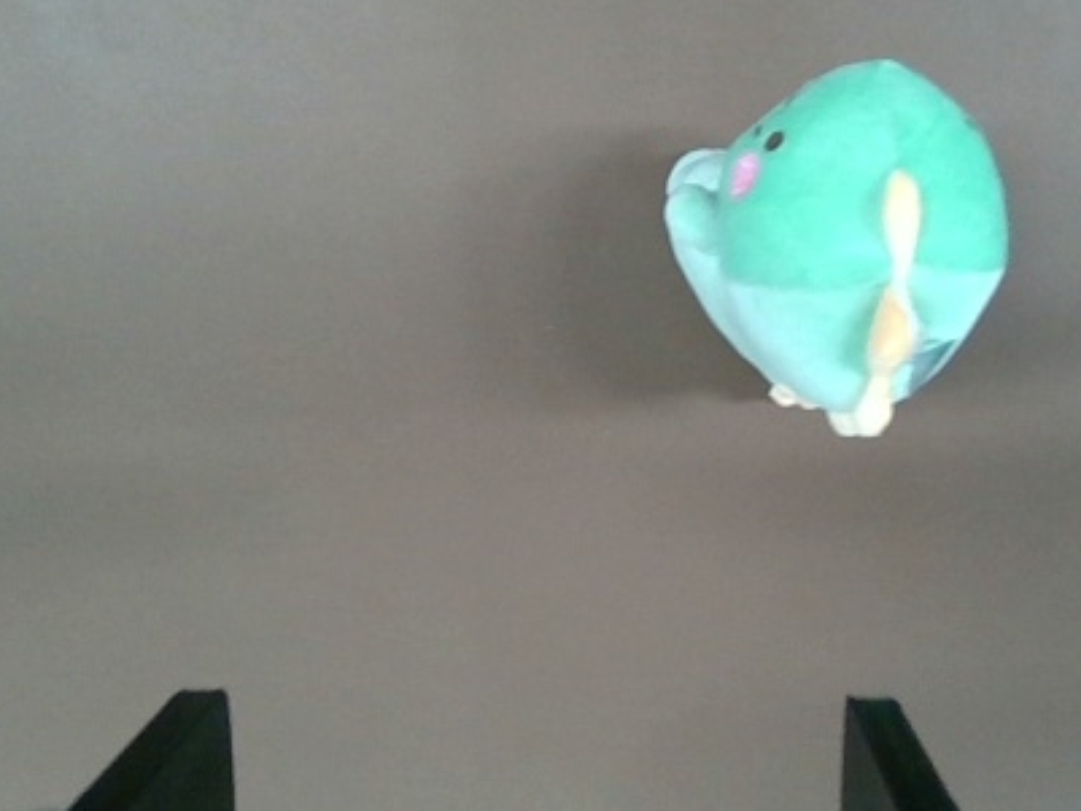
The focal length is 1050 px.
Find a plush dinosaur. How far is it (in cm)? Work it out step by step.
Position in the image: (839, 243)
Edges: (777, 108), (934, 376)
Size in pixels = √((934 − 777)² + (376 − 108)²) = 311 px
True size ≈ 10.8 cm
Distance from the camera = focal length × true size ÷ size in pixels = 1050 × 10.8 ÷ 311 = 36.5 cm
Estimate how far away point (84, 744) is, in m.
0.56
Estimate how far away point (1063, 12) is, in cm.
50.2
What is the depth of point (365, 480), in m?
0.54
